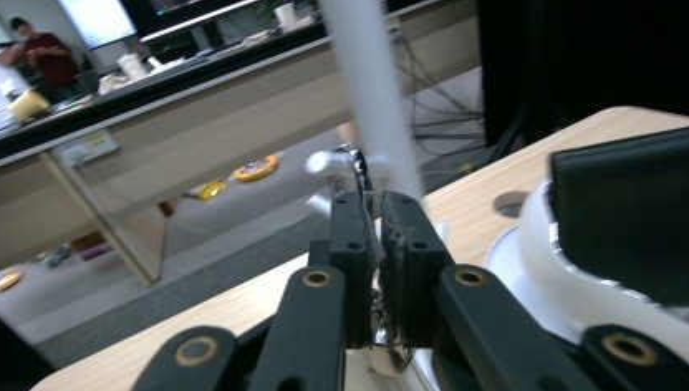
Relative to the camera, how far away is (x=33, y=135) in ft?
3.343

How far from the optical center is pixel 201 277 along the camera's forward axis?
140.1cm

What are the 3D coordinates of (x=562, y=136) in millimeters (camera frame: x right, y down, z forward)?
(286, -77, 471)

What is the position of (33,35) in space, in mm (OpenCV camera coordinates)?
(-2160, -1112, 2477)

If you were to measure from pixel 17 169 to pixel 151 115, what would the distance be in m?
0.425

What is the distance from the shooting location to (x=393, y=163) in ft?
0.487

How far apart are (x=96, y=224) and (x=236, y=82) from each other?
2.306ft

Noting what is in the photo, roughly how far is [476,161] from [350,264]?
1.641m

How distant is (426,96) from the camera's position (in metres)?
1.723

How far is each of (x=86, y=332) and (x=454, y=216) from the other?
4.896 feet

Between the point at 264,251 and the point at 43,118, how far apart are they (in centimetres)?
82.8

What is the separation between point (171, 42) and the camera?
2.580 m

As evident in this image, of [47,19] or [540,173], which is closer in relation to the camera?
[540,173]

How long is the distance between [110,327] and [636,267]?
1.564 metres

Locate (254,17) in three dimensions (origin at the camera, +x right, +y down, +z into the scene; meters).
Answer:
(-0.641, -1.264, 2.537)

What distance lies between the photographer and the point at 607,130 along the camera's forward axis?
0.456 metres

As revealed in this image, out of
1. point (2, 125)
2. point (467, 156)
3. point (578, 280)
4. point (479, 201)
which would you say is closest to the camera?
point (578, 280)

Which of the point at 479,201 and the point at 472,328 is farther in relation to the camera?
the point at 479,201

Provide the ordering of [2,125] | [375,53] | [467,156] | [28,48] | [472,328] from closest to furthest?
[472,328], [375,53], [2,125], [467,156], [28,48]

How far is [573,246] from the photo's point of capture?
0.704 feet

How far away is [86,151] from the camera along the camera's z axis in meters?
1.150

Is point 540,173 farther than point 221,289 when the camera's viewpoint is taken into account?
No

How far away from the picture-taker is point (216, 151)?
52.96 inches
